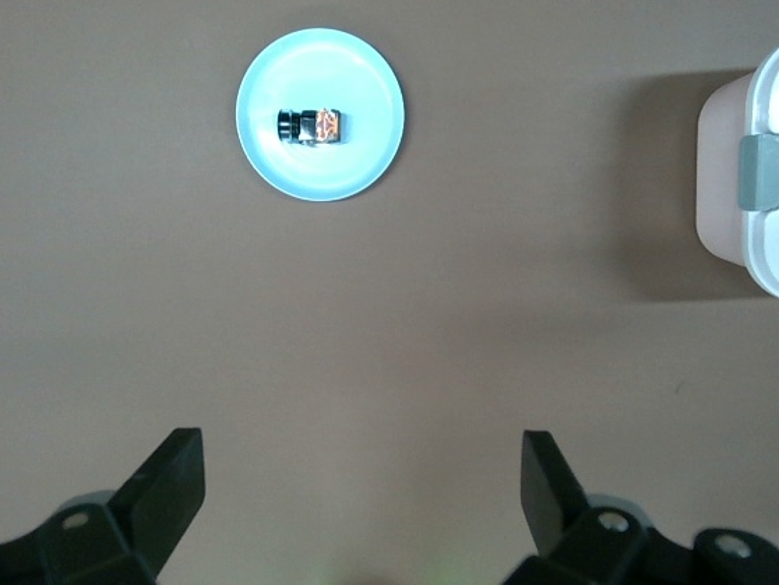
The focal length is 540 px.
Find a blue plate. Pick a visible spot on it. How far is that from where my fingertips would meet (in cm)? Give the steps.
Where the fingertips would meet: at (362, 460), depth ~ 16.4 cm
Blue plate: at (313, 69), depth ~ 59.7 cm
Ahead = object depth - fingertip depth = 59.7 - 16.4 = 43.3 cm
Right of the fingertips ~ -8.2 cm
Down from the fingertips ~ -26.9 cm
Straight-line distance = sqrt(ahead**2 + right**2 + down**2) = sqrt(43.3**2 + (-8.2)**2 + (-26.9)**2) = 51.6 cm
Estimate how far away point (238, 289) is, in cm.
64.2
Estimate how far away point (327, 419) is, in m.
0.662
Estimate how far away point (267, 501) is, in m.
0.680
